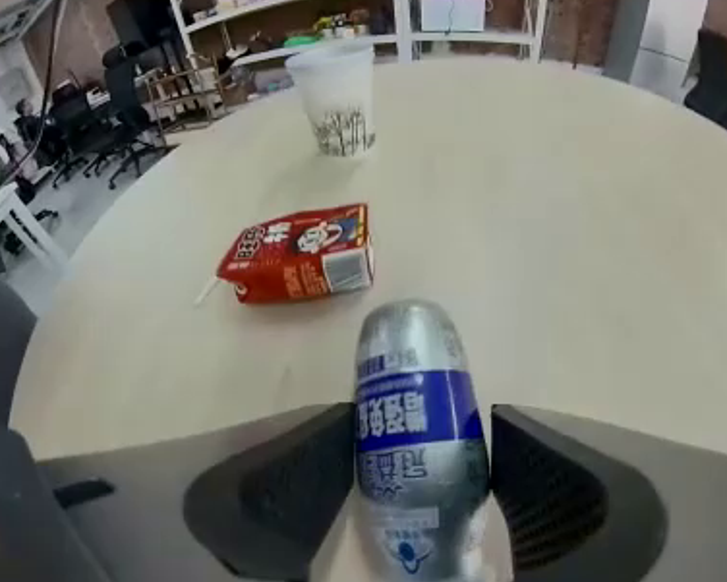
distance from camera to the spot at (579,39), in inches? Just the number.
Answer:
65.2
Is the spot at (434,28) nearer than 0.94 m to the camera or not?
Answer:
Nope
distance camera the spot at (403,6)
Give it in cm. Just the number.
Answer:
152.3
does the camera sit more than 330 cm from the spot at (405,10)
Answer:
Nope
